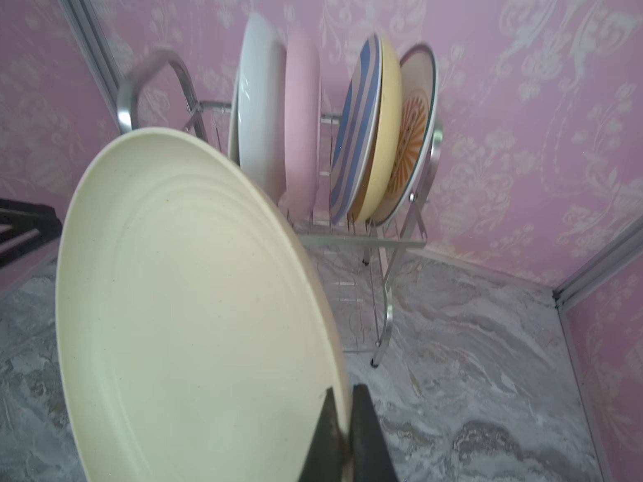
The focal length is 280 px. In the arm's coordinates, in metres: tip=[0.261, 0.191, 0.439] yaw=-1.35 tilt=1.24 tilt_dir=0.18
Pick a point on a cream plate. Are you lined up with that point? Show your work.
Cream plate: pixel (200, 355)
Where the gripper would land if lowered straight down: (344, 402)
Error right in the image ≈ -0.068 m
Error up in the image ≈ 0.030 m
Image right, in the arm's axes = (cos(yaw), sin(yaw)) = (cos(-1.35), sin(-1.35)) = (0.219, -0.976)
Image up, in the arm's axes = (-sin(yaw), cos(yaw)) = (0.976, 0.219)
Move = error right * image right + error up * image up = -0.068 * (0.219, -0.976) + 0.030 * (0.976, 0.219) = (0.014, 0.073) m
Goal = tip + move = (0.261, 0.191) + (0.014, 0.073) = (0.275, 0.264) m
Length of the move = sqrt(0.014^2 + 0.073^2) = 0.074 m
Lined up (within 0.02 m)? 0.074 >= 0.02, so no
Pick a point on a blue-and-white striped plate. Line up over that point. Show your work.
Blue-and-white striped plate: pixel (365, 119)
Where the gripper would land if lowered straight down: (344, 402)
Error right in the image ≈ 0.021 m
Error up in the image ≈ 0.230 m
Image right, in the arm's axes = (cos(yaw), sin(yaw)) = (cos(-1.35), sin(-1.35)) = (0.219, -0.976)
Image up, in the arm's axes = (-sin(yaw), cos(yaw)) = (0.976, 0.219)
Move = error right * image right + error up * image up = 0.021 * (0.219, -0.976) + 0.230 * (0.976, 0.219) = (0.229, 0.030) m
Goal = tip + move = (0.261, 0.191) + (0.229, 0.030) = (0.490, 0.221) m
Length of the move = sqrt(0.229^2 + 0.030^2) = 0.231 m
Lined up to begin with (within 0.02 m)? 0.231 >= 0.02, so no
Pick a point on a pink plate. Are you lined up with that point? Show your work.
Pink plate: pixel (302, 73)
Where the gripper would land if lowered straight down: (344, 402)
Error right in the image ≈ -0.039 m
Error up in the image ≈ 0.235 m
Image right, in the arm's axes = (cos(yaw), sin(yaw)) = (cos(-1.35), sin(-1.35)) = (0.219, -0.976)
Image up, in the arm's axes = (-sin(yaw), cos(yaw)) = (0.976, 0.219)
Move = error right * image right + error up * image up = -0.039 * (0.219, -0.976) + 0.235 * (0.976, 0.219) = (0.221, 0.090) m
Goal = tip + move = (0.261, 0.191) + (0.221, 0.090) = (0.482, 0.281) m
Length of the move = sqrt(0.221^2 + 0.090^2) = 0.239 m
Lined up (within 0.02 m)? 0.239 >= 0.02, so no
